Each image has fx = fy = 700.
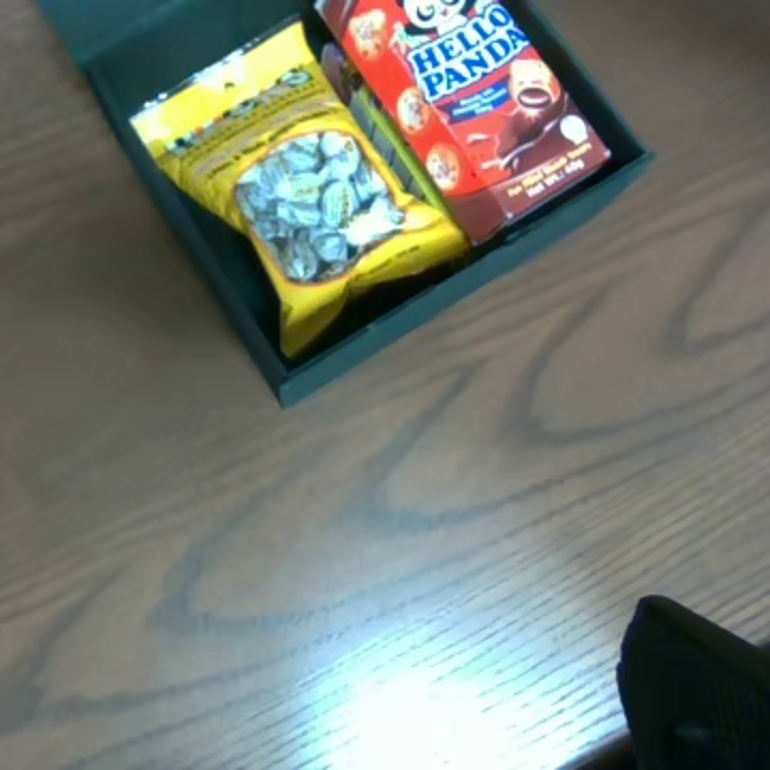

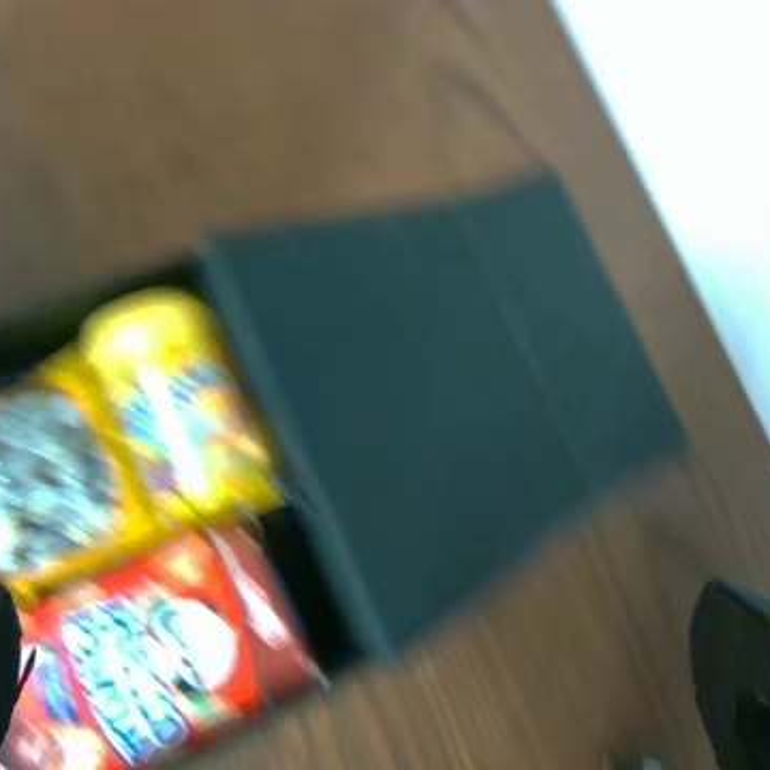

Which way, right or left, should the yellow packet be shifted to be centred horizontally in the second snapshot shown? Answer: right
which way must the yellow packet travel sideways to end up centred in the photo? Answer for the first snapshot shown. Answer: right
